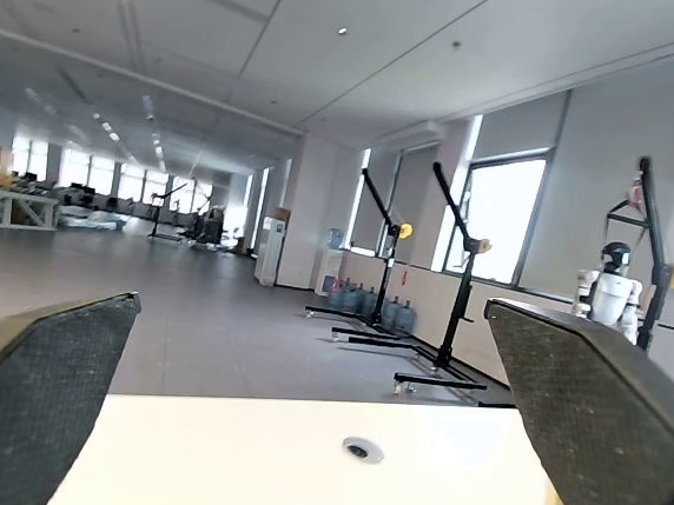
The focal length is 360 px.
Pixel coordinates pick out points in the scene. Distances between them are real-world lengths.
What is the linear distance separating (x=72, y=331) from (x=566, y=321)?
0.322ft

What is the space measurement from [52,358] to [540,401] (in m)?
0.098

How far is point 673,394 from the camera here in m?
0.055

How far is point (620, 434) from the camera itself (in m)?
0.058

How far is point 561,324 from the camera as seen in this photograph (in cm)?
7.0

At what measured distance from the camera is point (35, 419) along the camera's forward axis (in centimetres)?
6.2

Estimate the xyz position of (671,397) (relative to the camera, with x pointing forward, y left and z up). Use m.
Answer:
(0.055, -0.051, -0.022)

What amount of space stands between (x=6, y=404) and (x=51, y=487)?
0.079 ft

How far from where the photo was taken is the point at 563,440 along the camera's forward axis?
6.9 centimetres

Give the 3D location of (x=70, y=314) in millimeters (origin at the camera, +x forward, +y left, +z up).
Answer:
(69, 54, -13)

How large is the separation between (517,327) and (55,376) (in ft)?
0.323

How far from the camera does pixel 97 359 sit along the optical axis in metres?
0.079

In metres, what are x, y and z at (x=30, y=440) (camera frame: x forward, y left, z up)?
(0.060, 0.056, -0.034)

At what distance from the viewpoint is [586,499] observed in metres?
0.063

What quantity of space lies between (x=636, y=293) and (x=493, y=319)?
247.9 cm

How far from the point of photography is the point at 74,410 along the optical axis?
0.072 metres

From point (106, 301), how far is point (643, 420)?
0.349 feet

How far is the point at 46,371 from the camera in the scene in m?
0.064
